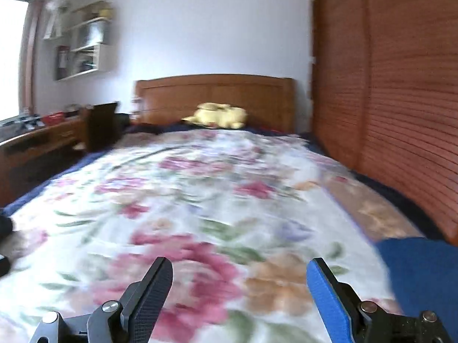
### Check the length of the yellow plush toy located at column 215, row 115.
Maybe 15.3 inches.

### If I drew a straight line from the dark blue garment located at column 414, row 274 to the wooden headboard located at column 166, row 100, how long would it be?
78.1 inches

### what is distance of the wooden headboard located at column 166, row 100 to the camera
Somewhere near 68.7 inches.

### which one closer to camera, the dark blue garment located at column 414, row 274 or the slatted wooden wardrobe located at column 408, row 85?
Pretty sure it's the dark blue garment.

